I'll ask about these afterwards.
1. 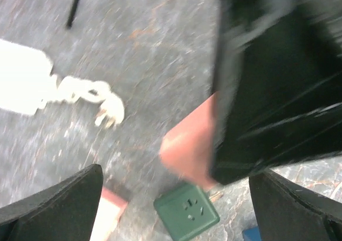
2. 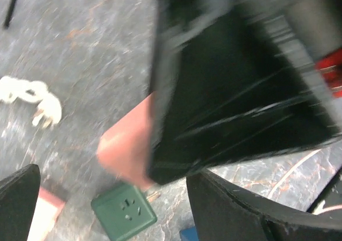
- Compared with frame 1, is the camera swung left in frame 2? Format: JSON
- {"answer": "no"}
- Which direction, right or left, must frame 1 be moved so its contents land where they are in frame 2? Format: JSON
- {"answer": "left"}
